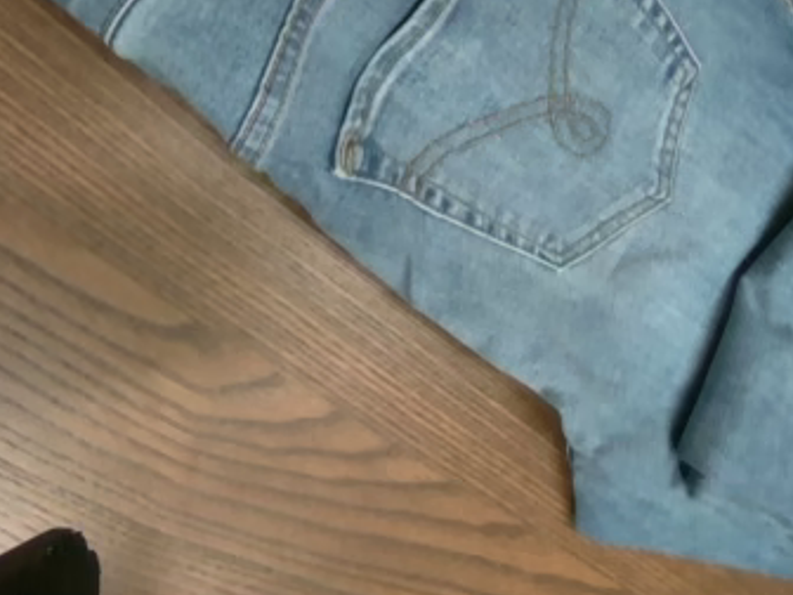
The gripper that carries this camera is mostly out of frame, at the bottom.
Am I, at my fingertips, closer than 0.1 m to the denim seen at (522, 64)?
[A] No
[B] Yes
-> [A] No
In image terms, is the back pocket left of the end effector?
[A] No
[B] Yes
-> [A] No
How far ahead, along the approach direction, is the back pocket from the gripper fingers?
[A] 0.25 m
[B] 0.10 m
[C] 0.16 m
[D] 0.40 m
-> [A] 0.25 m
